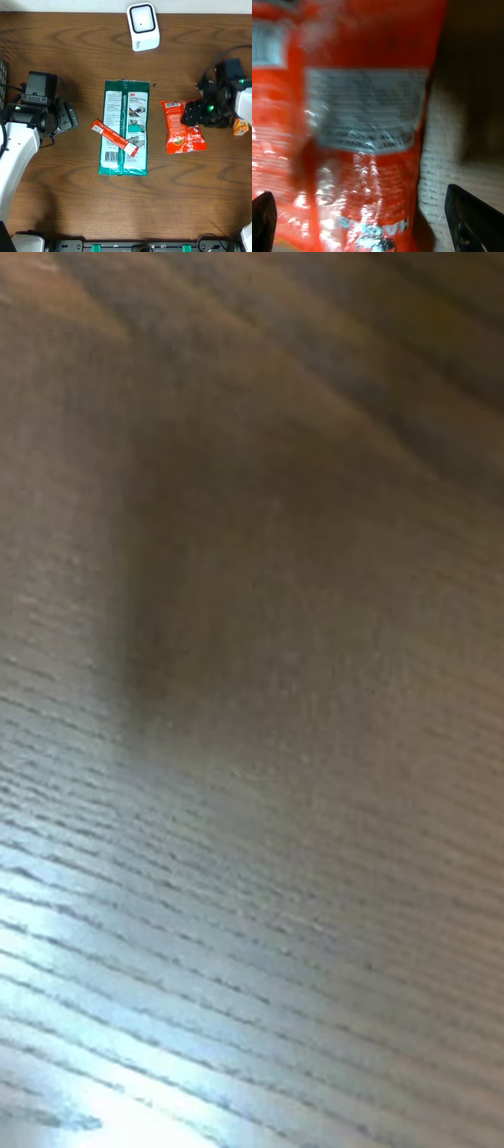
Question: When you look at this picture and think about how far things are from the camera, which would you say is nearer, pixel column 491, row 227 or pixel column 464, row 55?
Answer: pixel column 491, row 227

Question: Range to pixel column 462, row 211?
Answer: about 84 millimetres

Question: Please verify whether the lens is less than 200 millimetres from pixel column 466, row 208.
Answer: yes

